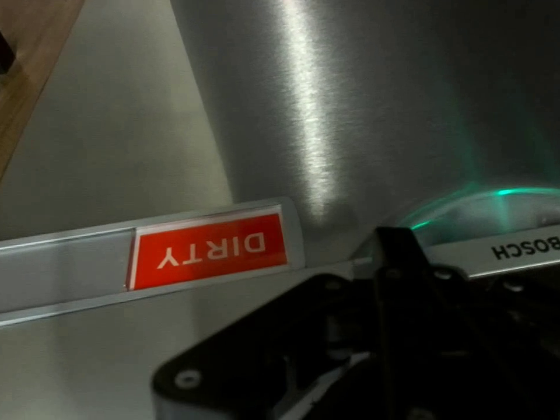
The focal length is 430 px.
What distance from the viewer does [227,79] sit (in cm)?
34.8

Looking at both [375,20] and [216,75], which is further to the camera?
[375,20]

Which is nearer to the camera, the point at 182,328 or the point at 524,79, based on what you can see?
the point at 182,328

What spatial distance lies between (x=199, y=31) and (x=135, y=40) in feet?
0.193

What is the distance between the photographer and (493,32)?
0.372m

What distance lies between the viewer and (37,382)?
18.4cm

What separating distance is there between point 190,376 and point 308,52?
331mm

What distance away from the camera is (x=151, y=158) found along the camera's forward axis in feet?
0.942

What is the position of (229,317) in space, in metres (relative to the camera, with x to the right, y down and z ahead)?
(-0.022, 0.047, 0.189)

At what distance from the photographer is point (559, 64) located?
328 millimetres

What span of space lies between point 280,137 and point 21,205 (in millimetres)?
162

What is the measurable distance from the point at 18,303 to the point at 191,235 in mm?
83

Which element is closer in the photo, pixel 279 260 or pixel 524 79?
pixel 279 260

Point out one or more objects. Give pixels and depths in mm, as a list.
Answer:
- red DIRTY sign [209, 251]: 224 mm
- BOSCH lettering [528, 248]: 193 mm

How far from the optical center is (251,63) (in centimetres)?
36.3

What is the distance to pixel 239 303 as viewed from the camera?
19.3 cm

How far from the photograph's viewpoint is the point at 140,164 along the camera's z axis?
283 millimetres

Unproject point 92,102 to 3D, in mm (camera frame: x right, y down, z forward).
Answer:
(-142, -81, 339)
